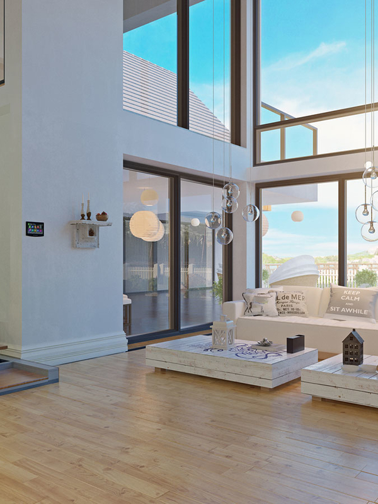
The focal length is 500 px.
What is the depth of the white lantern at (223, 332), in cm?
498.4
